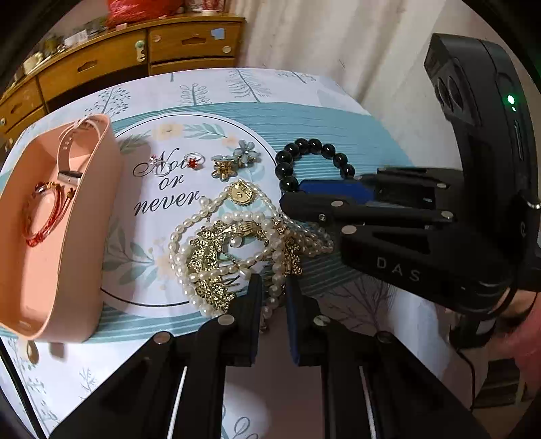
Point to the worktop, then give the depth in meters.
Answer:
[338, 118], 0.258 meters

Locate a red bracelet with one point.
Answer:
[44, 216]

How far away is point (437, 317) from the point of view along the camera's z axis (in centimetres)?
14.8

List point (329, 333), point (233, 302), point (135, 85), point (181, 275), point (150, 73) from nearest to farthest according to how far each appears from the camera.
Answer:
point (329, 333)
point (233, 302)
point (181, 275)
point (135, 85)
point (150, 73)

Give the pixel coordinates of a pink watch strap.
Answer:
[64,152]

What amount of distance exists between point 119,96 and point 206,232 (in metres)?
0.269

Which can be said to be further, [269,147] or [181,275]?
[269,147]

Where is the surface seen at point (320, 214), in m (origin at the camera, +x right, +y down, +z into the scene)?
(0.030, -0.008, 0.120)

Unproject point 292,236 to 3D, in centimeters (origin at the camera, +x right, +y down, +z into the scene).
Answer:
(1.6, 0.5, 14.5)

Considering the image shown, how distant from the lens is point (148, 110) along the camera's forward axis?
0.615ft

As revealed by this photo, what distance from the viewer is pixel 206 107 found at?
0.206 meters

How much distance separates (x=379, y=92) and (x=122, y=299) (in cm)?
46.2

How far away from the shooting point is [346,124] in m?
0.257

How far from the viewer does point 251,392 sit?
0.319ft

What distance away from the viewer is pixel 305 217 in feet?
0.425

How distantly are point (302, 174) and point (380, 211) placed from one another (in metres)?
0.107

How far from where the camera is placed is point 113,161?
0.125 metres

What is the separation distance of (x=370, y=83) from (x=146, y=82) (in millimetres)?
404

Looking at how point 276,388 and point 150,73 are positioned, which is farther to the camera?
point 150,73

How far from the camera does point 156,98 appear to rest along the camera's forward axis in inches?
7.90
